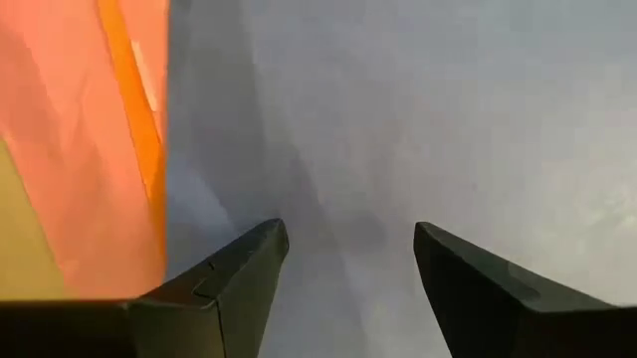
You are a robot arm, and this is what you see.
Input: Estimate depth: pixel (401, 314). Answer in a sentence.
Output: Looking through the camera, pixel (401, 314) is about 10.8 centimetres away.
Input: How far is pixel (356, 242) to pixel (318, 319)? Answer in a sentence.
Output: distance from pixel (356, 242) to pixel (318, 319) is roughly 2.8 centimetres
Input: What distance separates pixel (200, 194) from the camera? Answer in a sentence.
Output: The z-distance from the camera to pixel (200, 194) is 9.7 centimetres.
Input: Check: pixel (472, 50) nearer than 23 centimetres to camera? Reply YES or NO.
Output: YES
Input: Can you measure pixel (570, 102) to pixel (498, 92)? Answer in a sentence.
Output: Measured in 3D, the distance from pixel (570, 102) to pixel (498, 92) is 3.0 centimetres.
